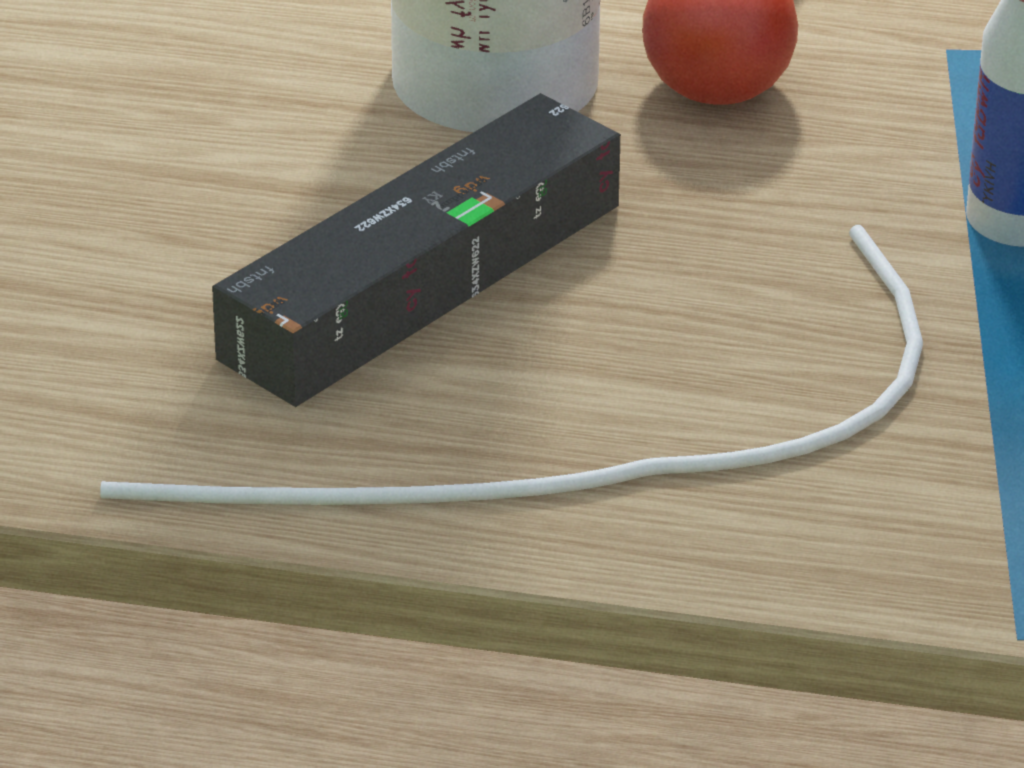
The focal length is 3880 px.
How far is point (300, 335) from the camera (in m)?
1.45
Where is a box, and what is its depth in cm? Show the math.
Pixel: (415, 249)
Opposite edges: (383, 186), (453, 307)
Apparent size = √((453 − 383)² + (307 − 186)²) = 140 px
True size ≈ 5.5 cm
Depth = focal length × true size / apparent size = 3880 × 5.5 / 140 = 152.4 cm
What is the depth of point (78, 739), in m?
2.61
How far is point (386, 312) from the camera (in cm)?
148.4
